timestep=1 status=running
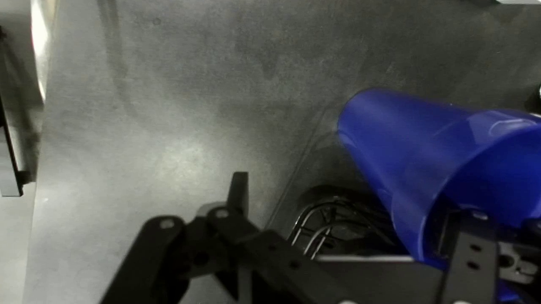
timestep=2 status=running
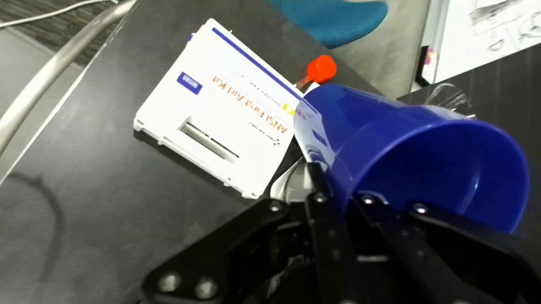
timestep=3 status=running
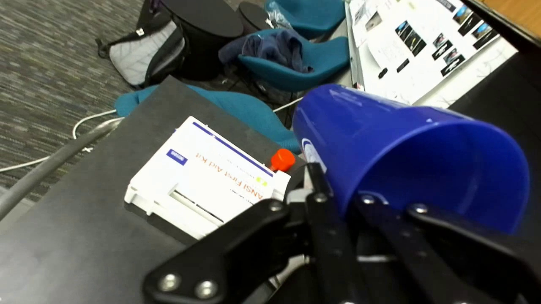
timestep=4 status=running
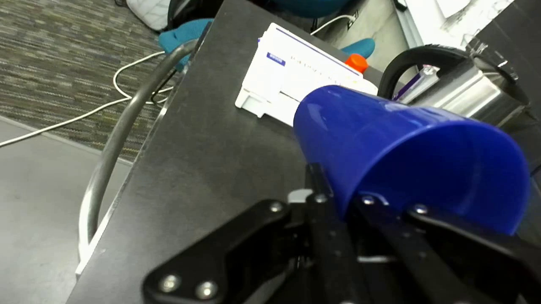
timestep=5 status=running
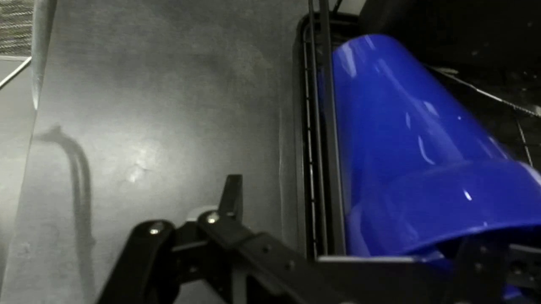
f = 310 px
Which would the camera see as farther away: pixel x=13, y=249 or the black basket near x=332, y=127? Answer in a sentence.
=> Comparing pixel x=13, y=249 with the black basket near x=332, y=127, the object at greater depth is pixel x=13, y=249.
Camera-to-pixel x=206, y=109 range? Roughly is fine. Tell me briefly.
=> Pixel x=206, y=109 has a depth from the camera of 274 mm.
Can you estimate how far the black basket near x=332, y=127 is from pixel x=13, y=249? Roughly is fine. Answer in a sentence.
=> Measured in 3D, the distance from pixel x=13, y=249 to the black basket near x=332, y=127 is 230 mm.
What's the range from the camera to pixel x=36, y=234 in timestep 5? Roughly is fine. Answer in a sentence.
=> The z-distance from the camera to pixel x=36, y=234 in timestep 5 is 219 mm.
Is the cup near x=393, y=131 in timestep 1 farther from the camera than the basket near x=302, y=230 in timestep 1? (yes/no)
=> No.
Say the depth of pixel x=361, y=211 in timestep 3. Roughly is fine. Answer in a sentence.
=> Measured from the camera, pixel x=361, y=211 in timestep 3 is 120 mm away.
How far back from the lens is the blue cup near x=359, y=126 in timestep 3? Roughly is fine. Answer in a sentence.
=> Relative to the camera, the blue cup near x=359, y=126 in timestep 3 sits at a depth of 151 mm.
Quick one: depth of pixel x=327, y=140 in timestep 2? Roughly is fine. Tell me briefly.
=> Pixel x=327, y=140 in timestep 2 sits 166 mm from the camera.
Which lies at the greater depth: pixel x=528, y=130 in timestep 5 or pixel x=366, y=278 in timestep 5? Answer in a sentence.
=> Depth comparison of pixel x=528, y=130 in timestep 5 and pixel x=366, y=278 in timestep 5: the farther is pixel x=528, y=130 in timestep 5.
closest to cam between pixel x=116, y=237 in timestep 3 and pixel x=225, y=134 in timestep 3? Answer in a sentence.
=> The nearer to the camera, of pixel x=116, y=237 in timestep 3 and pixel x=225, y=134 in timestep 3, is pixel x=116, y=237 in timestep 3.
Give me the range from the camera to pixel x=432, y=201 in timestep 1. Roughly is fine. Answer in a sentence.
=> The estimated depth of pixel x=432, y=201 in timestep 1 from the camera is 133 mm.
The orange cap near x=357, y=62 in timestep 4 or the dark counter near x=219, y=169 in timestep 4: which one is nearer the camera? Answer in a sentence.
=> Between the dark counter near x=219, y=169 in timestep 4 and the orange cap near x=357, y=62 in timestep 4, the nearer to the camera turns out to be the dark counter.
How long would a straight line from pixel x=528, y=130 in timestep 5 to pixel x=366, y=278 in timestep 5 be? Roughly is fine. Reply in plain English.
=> Straight-line distance, pixel x=528, y=130 in timestep 5 to pixel x=366, y=278 in timestep 5: 290 mm.
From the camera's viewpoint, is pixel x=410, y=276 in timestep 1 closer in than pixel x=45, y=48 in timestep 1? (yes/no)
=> Yes.
